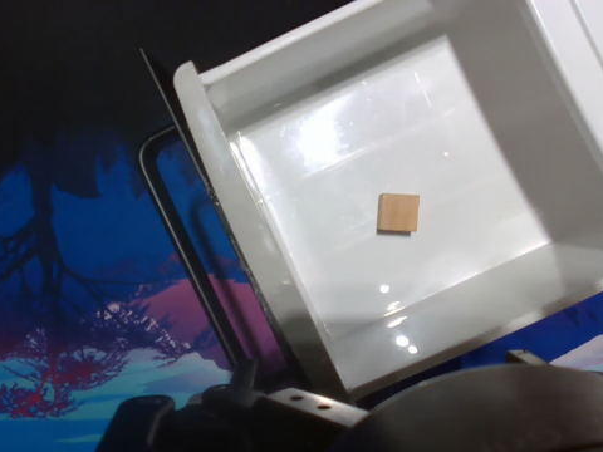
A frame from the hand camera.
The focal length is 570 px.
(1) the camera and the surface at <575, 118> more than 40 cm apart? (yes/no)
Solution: no
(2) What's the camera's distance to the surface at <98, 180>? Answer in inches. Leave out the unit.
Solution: 16
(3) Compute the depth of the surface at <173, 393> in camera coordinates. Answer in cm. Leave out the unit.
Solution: 42
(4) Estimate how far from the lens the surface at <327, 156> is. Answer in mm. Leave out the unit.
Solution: 323
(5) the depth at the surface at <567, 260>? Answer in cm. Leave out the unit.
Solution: 29
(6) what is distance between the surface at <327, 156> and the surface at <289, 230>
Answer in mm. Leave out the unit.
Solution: 47
